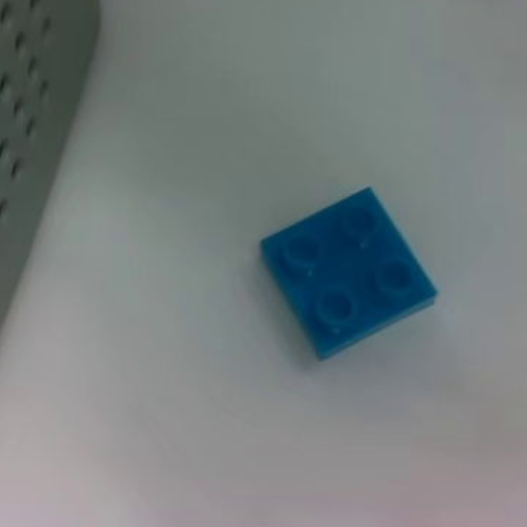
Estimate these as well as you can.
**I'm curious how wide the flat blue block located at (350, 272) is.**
0.032 m

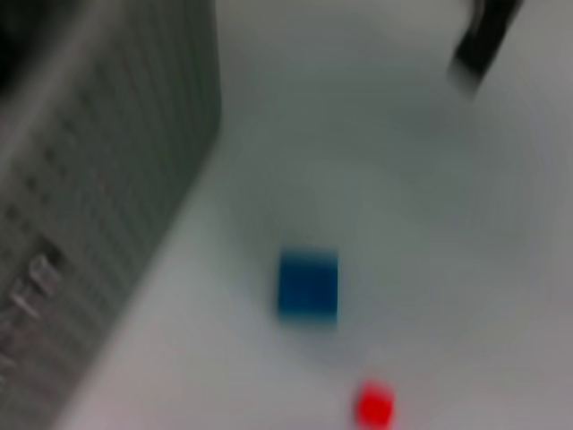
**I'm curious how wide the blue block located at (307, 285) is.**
0.033 m

